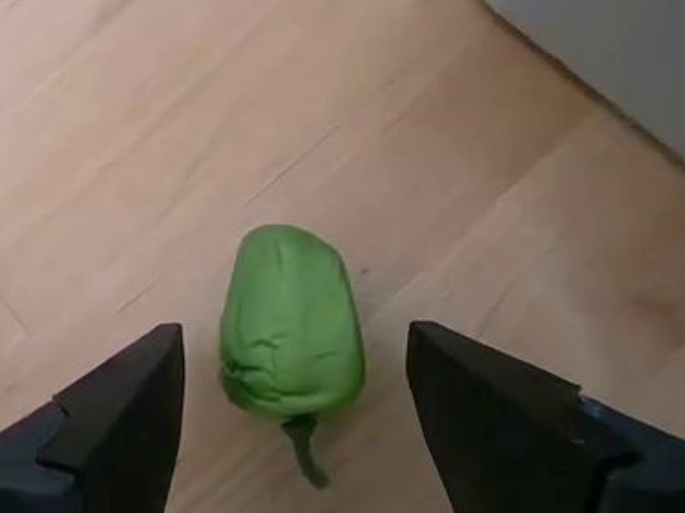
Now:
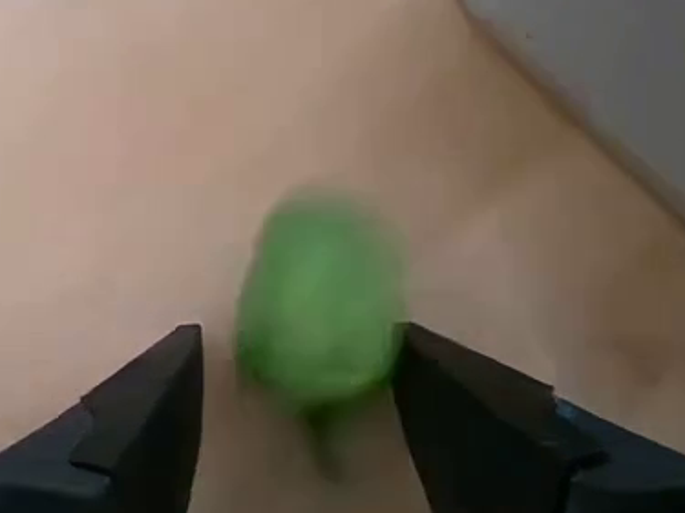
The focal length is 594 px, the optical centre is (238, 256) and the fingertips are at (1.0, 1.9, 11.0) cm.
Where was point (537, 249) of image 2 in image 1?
[561, 219]
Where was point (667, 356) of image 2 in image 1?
out of view
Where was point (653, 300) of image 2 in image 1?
[677, 258]
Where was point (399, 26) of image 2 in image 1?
[416, 24]
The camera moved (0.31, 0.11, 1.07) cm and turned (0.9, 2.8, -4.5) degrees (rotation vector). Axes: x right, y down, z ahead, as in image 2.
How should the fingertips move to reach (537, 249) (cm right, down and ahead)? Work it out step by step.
Match in image 1: (561, 219)
Lens distortion: small
With the camera's turn undone = (561, 219) rotated by (-0.9, -2.8, 4.5) degrees = (526, 253)
Shift in x = 526 - 537 = -11 px
Pixels from centre = 526 - 238 = 288 px
Depth = (focal length * move right - pixels from centre * move ahead) / shift = (594 * 0.31 - 288 * 1.07) / (-11) = (184.14 - 308.16) / (-11) = -124.02 / (-11) = 11.3 cm
Right of the camera = (x - centre x) * depth / focal length = (537 - 238) * 11.3 / 594 = 5.7 cm
Down from the camera = (y - centre y) * depth / focal length = (249 - 256) * 11.3 / 594 = -0.1 cm
Offset = (right, down, depth) - fingertips = (5.7, -0.1, 11.3) - (1.0, 1.9, 11.0) = (4.7, -2.0, 0.3) cm
Would the fingertips close on that exact spot? maybe
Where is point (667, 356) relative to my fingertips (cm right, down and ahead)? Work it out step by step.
Match in image 1: out of view, so can't triangulate
Estimated depth ≈ 11.2 cm
Right of the camera = (x - centre x) * depth / focal length = (667 - 238) * 11.2 / 594 = 8.1 cm
Down from the camera = (y - centre y) * depth / focal length = (356 - 256) * 11.2 / 594 = 1.9 cm
Offset = (right, down, depth) - fingertips = (8.1, 1.9, 11.2) - (1.0, 1.9, 11.0) = (7.1, 0.0, 0.2) cm
Would the fingertips close on that exact spot? no
